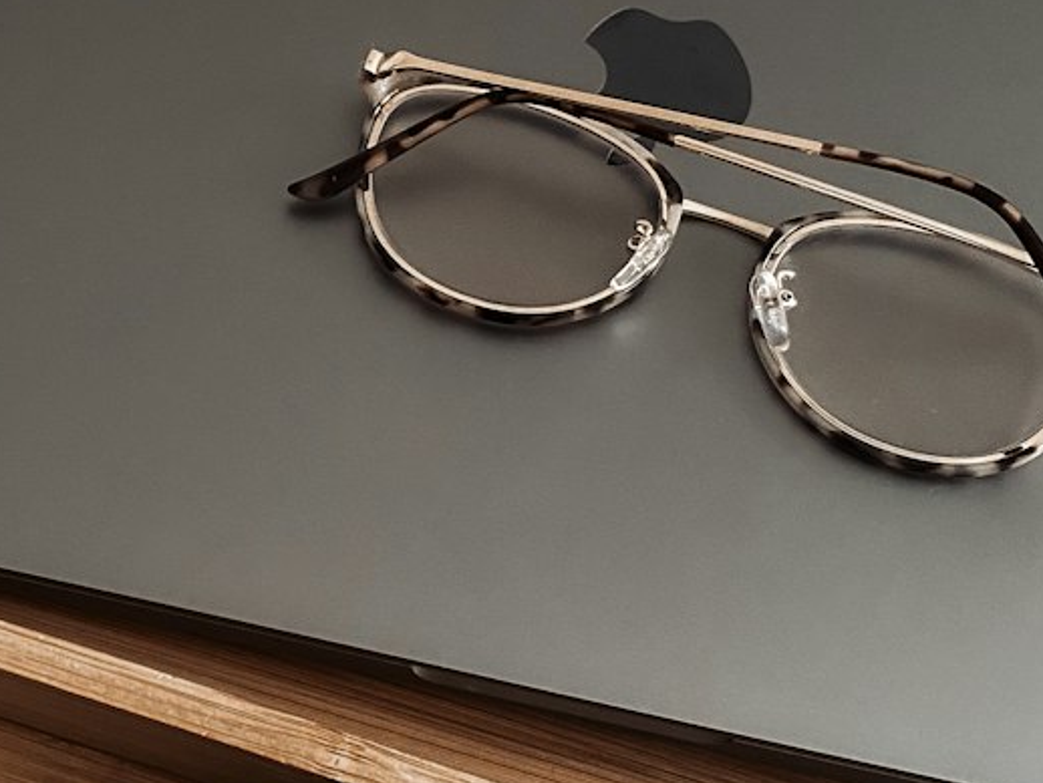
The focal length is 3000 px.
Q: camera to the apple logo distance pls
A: 20.8 in.
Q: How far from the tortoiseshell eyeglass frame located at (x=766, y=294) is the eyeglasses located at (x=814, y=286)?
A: 0.4 in.
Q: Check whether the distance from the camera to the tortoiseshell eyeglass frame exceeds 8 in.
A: Yes.
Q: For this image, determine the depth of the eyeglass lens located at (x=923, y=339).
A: 19.4 in.
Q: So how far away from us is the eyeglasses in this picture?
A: 19.7 in.
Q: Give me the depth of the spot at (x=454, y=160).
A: 20.4 in.
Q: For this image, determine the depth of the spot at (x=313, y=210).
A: 20.2 in.
